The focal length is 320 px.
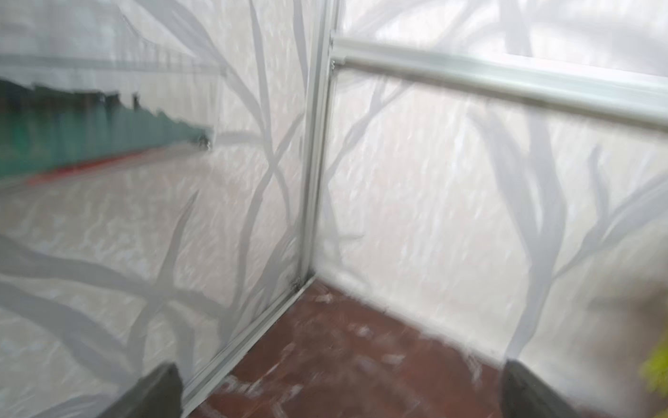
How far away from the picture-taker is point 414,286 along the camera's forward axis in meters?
0.572

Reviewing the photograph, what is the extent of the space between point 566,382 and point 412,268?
270 mm

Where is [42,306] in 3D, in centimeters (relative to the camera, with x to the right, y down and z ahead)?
(-24.4, 7.6, 27.2)

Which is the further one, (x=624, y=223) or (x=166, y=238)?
(x=624, y=223)

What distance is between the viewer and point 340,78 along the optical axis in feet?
1.651

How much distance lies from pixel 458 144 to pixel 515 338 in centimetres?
30.7

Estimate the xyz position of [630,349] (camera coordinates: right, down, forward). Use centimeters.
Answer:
(41.0, 18.1, 44.2)

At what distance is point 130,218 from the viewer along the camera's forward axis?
1.035ft

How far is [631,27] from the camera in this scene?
1.110 ft

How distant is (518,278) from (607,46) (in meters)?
0.302

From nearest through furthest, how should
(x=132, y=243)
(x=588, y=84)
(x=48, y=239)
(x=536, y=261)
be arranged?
(x=48, y=239) → (x=132, y=243) → (x=588, y=84) → (x=536, y=261)

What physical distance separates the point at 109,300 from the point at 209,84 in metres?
0.231

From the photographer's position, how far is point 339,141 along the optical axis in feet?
1.776

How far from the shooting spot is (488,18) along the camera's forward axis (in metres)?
0.392

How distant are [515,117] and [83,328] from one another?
1.759 feet

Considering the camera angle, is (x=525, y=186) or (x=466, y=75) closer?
(x=466, y=75)

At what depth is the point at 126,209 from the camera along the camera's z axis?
1.013 feet

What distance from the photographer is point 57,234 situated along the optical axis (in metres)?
0.263

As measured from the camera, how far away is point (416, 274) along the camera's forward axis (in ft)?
1.844

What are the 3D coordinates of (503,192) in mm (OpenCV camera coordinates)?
(242, -23, 453)

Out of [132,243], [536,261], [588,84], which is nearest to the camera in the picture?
[132,243]

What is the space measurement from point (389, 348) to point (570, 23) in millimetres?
462

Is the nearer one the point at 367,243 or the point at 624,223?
the point at 624,223
